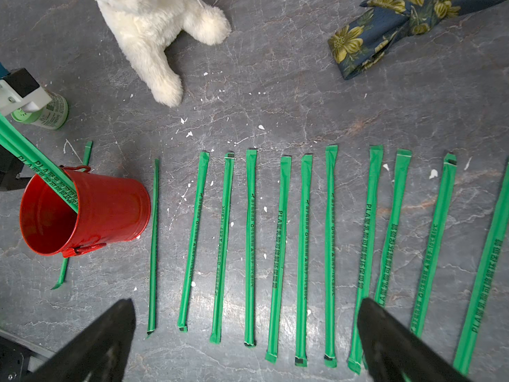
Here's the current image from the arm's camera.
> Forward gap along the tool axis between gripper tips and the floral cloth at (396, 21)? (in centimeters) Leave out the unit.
24.2
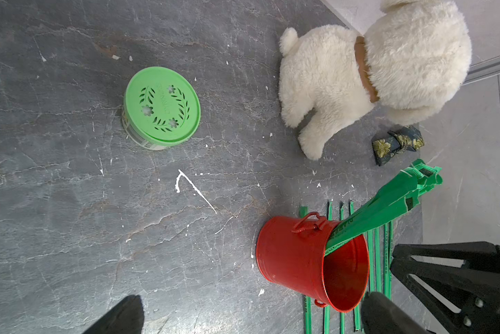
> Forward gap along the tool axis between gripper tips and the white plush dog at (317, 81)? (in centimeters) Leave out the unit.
28.0
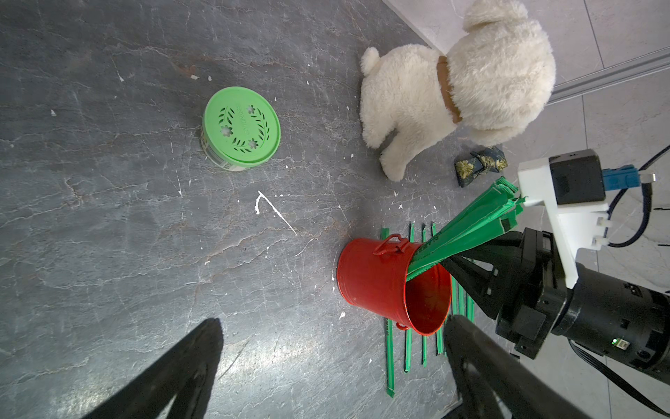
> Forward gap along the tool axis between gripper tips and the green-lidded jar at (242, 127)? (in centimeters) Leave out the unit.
15.5
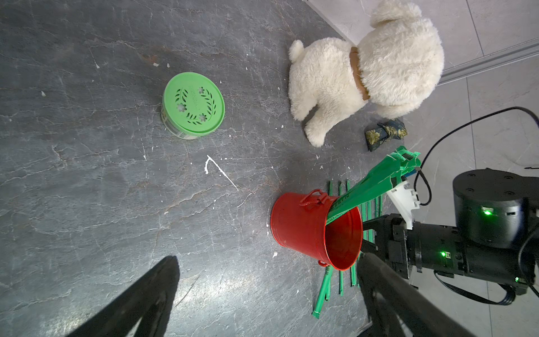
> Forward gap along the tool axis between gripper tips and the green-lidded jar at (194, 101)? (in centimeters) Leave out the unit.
15.7
